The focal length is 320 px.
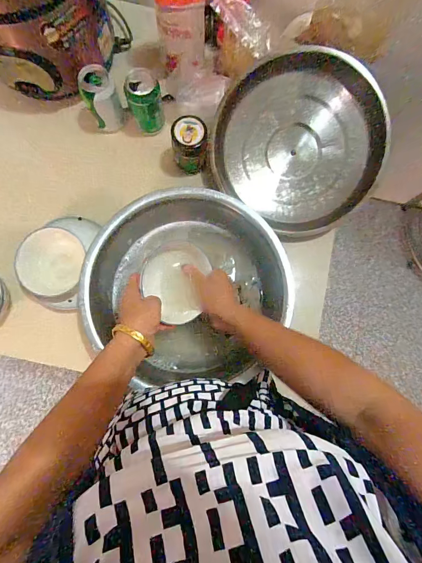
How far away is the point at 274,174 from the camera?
0.661 metres

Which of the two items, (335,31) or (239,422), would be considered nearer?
(239,422)

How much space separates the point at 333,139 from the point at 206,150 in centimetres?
25.4

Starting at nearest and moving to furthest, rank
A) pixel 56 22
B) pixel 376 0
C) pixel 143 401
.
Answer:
pixel 143 401
pixel 56 22
pixel 376 0

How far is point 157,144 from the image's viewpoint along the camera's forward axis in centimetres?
67.7

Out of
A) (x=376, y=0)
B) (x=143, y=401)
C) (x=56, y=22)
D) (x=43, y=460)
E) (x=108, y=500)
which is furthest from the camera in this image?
(x=376, y=0)

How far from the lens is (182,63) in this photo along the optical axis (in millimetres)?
626

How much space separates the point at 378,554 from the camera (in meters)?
0.166

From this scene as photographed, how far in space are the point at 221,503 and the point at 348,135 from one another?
0.646 metres

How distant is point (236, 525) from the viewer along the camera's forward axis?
0.190m

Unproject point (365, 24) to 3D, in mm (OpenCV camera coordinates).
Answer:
(294, -488, 615)

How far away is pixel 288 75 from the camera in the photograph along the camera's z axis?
1.978 ft

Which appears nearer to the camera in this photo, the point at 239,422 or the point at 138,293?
the point at 239,422

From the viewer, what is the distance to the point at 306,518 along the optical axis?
0.193m

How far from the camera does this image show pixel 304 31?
2.060 feet

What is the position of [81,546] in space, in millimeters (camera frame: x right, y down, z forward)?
(-71, 147, 179)

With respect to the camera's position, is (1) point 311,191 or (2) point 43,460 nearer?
(2) point 43,460

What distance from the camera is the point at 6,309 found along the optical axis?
0.608 metres

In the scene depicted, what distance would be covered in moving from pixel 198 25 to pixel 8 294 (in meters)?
0.612

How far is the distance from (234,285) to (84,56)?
50.2cm

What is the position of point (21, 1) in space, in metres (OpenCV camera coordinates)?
(-0.295, -0.434, 0.504)

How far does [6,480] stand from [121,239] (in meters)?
0.414

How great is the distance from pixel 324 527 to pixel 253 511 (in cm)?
4.1
